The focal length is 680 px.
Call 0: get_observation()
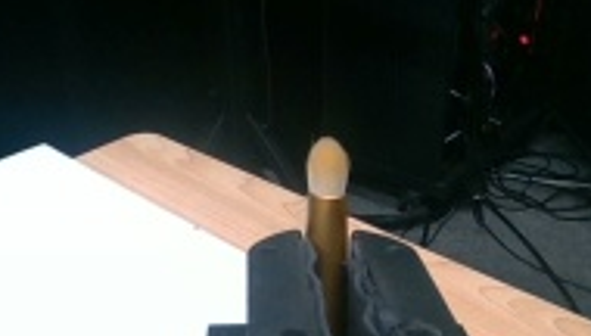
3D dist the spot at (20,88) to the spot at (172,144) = 643 millimeters
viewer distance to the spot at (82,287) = 382 millimeters
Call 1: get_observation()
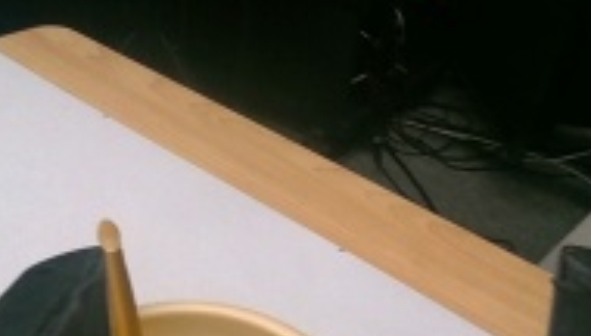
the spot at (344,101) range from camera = 1706 millimeters
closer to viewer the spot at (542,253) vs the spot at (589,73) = The spot at (542,253)
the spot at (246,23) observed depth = 1709 millimeters
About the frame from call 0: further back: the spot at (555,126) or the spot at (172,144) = The spot at (555,126)
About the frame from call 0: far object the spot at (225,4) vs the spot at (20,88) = The spot at (225,4)
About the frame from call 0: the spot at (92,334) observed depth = 346 millimeters
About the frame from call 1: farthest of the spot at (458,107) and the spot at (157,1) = The spot at (458,107)
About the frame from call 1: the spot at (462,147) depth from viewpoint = 1963 millimeters
